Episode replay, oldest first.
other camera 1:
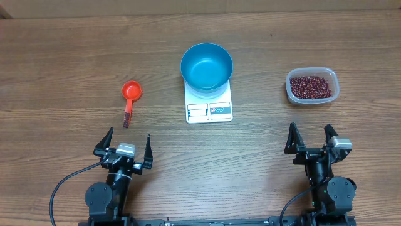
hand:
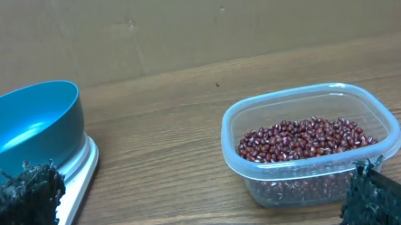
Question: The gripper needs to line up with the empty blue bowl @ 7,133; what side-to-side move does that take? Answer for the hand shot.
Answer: Estimate: 28.4 cm left.

